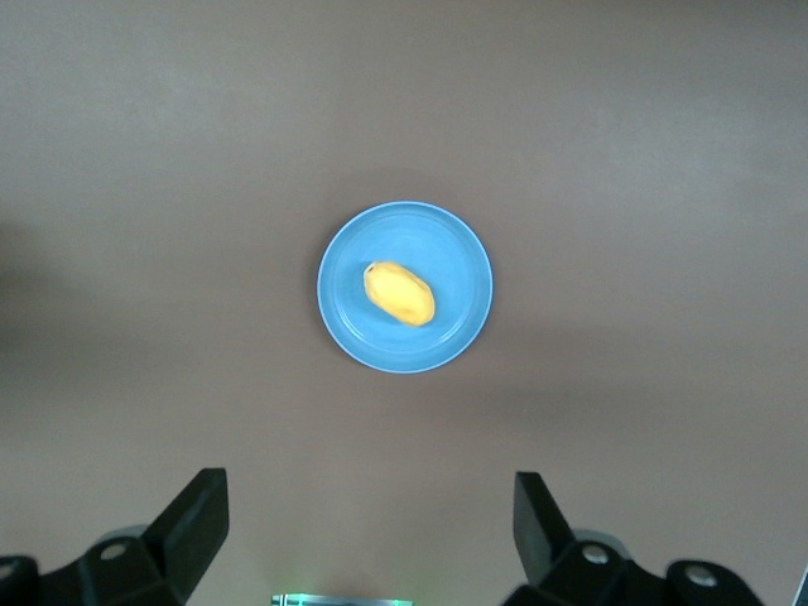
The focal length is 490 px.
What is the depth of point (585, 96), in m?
0.55
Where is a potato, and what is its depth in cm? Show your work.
Location: (400, 293)
Edge pixels: (365, 270), (433, 314)
Apparent size = √((433 − 365)² + (314 − 270)²) = 81 px
Physical size ≈ 8.7 cm
Distance = focal length × physical size ÷ apparent size = 490 × 8.7 ÷ 81 = 52.6 cm
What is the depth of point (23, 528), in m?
0.61
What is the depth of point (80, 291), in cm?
55.5
